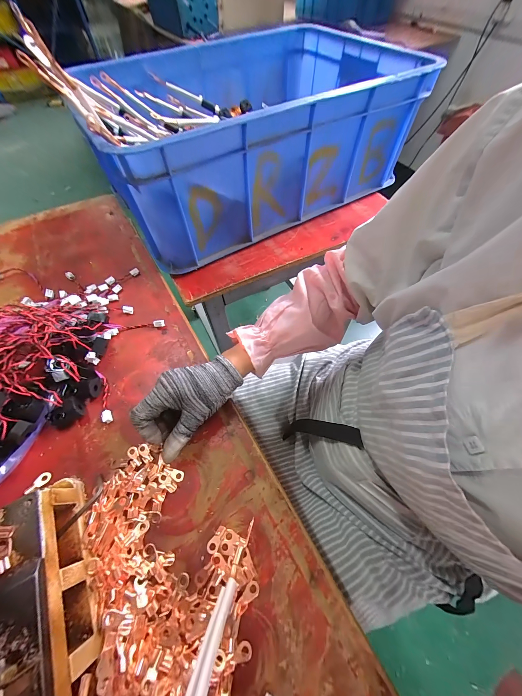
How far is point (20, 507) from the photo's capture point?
22.1 centimetres

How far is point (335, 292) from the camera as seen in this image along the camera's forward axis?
1.064ft

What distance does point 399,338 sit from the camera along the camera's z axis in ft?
0.729

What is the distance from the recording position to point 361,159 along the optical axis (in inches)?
18.81

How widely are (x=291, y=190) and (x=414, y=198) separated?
31.7 cm

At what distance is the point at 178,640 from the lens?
217 millimetres

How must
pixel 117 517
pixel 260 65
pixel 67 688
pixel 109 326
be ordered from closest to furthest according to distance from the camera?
pixel 67 688
pixel 117 517
pixel 109 326
pixel 260 65

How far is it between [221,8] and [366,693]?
2.538m

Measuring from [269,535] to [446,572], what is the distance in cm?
25.1

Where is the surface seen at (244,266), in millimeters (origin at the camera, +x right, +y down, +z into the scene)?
(-31, -154, 468)

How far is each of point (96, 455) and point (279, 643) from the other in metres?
0.264

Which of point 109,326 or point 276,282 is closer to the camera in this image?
point 109,326

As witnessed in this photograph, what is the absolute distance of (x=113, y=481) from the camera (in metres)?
0.281

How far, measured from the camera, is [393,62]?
46.2cm

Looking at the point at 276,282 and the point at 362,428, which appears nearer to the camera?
the point at 362,428

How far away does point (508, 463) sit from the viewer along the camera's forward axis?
0.511 feet

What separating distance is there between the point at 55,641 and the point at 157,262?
0.467 meters

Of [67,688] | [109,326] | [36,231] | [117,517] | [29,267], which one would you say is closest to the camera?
[67,688]

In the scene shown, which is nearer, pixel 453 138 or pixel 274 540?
pixel 453 138

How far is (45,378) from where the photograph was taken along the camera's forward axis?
326mm

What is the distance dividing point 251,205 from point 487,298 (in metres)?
0.400

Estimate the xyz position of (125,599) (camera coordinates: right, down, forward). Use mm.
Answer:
(-125, 233, 230)

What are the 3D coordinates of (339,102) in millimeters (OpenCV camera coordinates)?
(115, -359, 362)
